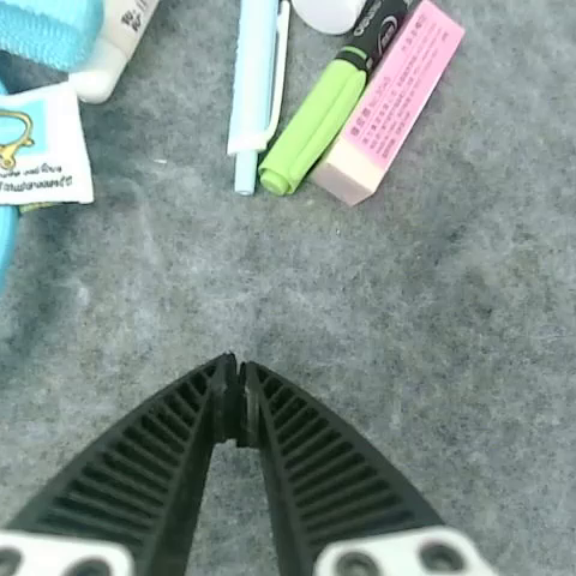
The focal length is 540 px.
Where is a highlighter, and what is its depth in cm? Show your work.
Position in the image: (324, 114)
Edges: (317, 82), (354, 107)
Span in pixels = √((354 - 317)² + (107 - 82)²) = 45 px
True span ≈ 1.2 cm
Depth = focal length × true span / span in pixels = 540 × 1.2 / 45 = 14.4 cm
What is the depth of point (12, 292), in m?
0.130
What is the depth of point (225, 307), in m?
0.140
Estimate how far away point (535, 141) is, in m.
0.165
